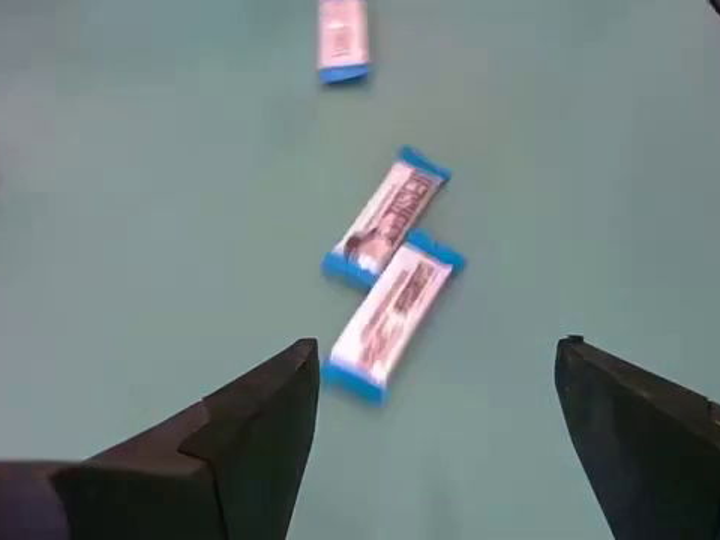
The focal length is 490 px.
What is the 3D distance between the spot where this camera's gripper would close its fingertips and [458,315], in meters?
0.14

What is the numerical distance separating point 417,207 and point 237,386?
0.691ft

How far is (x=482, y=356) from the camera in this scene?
0.777ft

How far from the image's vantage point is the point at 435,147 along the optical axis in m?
0.30

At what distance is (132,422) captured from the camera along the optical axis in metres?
0.23

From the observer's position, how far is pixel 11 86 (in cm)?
34.3

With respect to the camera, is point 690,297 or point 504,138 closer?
point 690,297

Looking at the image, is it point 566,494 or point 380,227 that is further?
point 380,227

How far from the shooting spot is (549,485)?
0.680ft

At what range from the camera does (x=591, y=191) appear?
282 millimetres

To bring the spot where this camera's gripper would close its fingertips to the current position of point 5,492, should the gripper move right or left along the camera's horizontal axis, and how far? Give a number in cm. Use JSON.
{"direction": "left", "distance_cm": 4.4}

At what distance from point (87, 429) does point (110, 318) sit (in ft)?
0.18

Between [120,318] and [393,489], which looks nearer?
[393,489]

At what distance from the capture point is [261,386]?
0.266ft

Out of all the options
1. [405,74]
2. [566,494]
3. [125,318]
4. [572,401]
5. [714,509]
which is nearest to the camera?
[714,509]

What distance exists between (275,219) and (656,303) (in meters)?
0.21

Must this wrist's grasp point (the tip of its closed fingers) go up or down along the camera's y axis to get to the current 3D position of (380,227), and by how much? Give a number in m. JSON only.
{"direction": "up", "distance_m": 0.044}

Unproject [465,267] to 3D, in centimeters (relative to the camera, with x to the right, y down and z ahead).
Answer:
(5.8, -0.1, 26.1)

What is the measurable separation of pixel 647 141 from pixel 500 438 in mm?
215

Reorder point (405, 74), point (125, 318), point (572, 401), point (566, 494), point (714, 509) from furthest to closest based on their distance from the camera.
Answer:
point (405, 74) → point (125, 318) → point (566, 494) → point (572, 401) → point (714, 509)

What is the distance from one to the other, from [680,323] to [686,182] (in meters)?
0.10

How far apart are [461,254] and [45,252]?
0.755 feet

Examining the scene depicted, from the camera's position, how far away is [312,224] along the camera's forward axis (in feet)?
0.92

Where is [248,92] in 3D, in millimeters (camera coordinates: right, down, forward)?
(-74, -119, 331)

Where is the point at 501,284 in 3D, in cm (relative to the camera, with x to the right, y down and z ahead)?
(7.6, 0.8, 25.5)

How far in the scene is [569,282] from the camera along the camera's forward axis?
25.4 centimetres

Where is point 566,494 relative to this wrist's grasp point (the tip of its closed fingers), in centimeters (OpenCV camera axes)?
(7.2, 7.8, 9.7)
